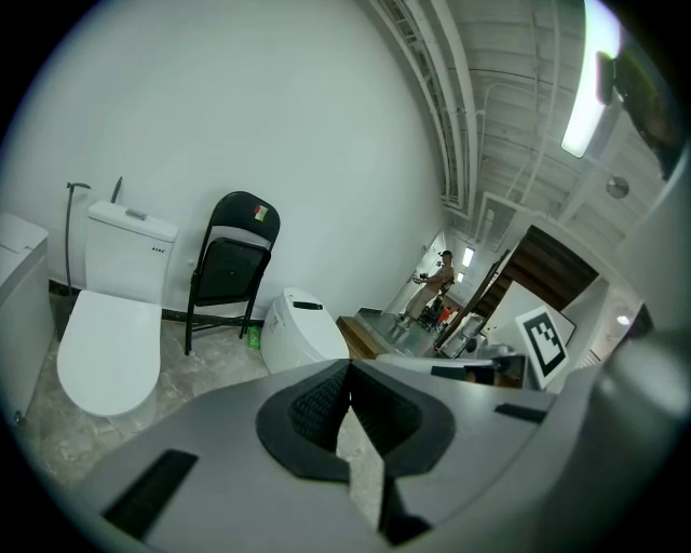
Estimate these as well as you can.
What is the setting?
It is an indoor room with white walls, a grey floor and exposed pipes on the ceiling.
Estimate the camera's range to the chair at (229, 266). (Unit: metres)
0.81
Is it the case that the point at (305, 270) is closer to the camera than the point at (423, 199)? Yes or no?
Yes
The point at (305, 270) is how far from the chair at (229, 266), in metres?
0.65
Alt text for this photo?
A fisheye view over a gripper shows white toilets and a black folding chair along a white wall.
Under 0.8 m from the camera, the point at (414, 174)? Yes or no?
No
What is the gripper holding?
Nothing
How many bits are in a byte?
Eight
